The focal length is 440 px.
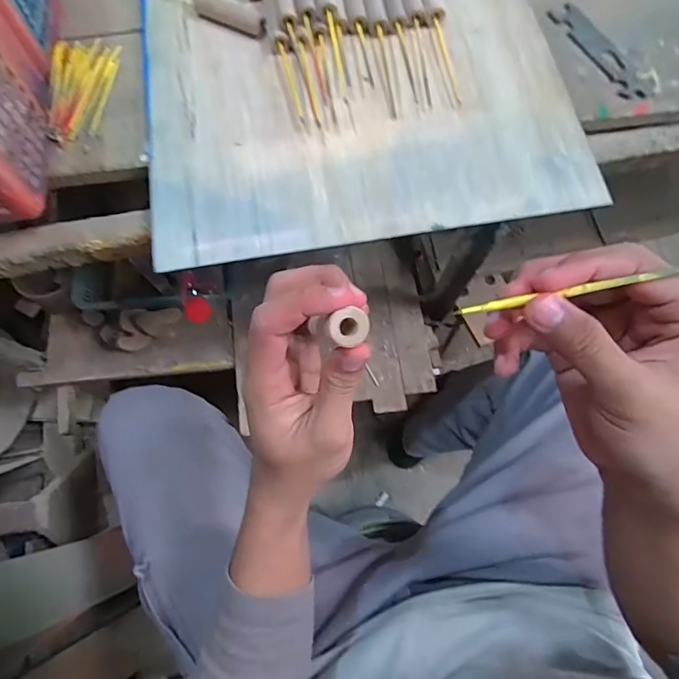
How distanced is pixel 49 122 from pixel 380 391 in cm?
52.7

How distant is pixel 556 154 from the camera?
40.6cm

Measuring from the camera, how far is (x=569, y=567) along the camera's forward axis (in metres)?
0.43

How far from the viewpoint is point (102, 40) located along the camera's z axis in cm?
46.1

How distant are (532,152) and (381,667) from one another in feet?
1.53

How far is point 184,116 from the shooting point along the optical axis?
16.70 inches

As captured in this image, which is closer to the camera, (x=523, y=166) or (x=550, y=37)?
(x=523, y=166)

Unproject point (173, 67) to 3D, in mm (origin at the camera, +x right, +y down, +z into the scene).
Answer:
(-169, -276, 444)

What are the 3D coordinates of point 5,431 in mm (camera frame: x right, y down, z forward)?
(-676, 187, 865)

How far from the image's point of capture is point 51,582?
1.925 feet

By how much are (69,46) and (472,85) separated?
0.41 m

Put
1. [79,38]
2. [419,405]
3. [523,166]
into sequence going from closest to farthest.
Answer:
[523,166]
[79,38]
[419,405]

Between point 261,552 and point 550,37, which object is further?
point 550,37

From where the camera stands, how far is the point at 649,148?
45.1cm

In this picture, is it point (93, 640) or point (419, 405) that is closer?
point (93, 640)

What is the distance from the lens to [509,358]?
224mm

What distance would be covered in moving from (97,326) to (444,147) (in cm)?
56.8

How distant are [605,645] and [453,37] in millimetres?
588

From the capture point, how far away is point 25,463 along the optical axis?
0.88m

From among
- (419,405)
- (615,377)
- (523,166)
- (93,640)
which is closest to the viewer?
(615,377)

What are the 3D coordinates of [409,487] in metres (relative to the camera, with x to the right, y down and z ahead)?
(0.144, 0.311, 0.931)

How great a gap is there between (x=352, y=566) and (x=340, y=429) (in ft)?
0.97

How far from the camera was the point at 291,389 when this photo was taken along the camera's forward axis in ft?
0.74
